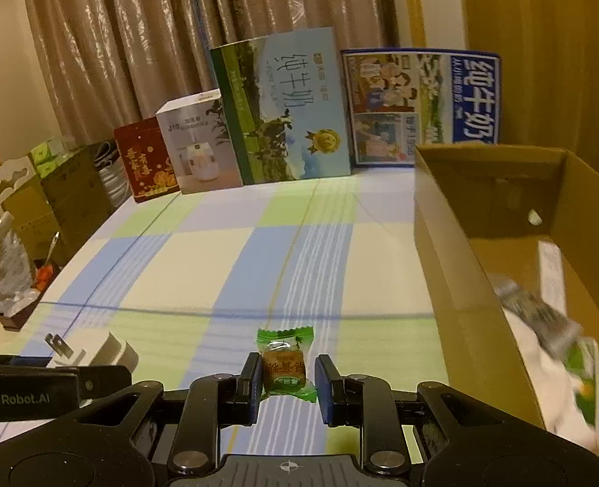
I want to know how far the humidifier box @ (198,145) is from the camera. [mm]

~586 millimetres

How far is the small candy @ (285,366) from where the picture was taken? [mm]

~131 millimetres

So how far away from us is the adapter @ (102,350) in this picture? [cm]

~17.6 centimetres

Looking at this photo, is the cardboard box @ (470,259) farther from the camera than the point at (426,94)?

No

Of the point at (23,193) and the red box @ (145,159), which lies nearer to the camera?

The red box @ (145,159)

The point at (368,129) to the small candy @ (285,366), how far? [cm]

~53.0 centimetres

